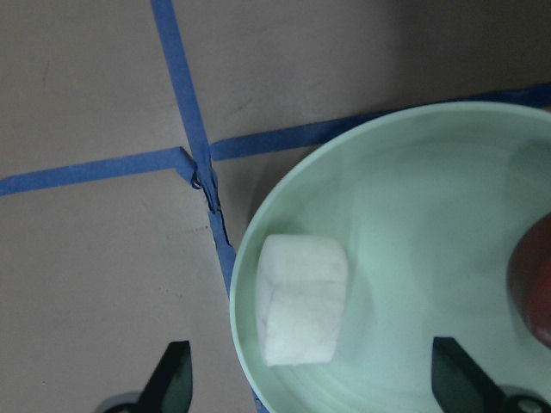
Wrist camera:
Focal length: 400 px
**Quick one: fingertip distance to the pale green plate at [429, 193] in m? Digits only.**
0.088

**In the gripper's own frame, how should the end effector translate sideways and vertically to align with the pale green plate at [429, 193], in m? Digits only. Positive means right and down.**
0.056, -0.061

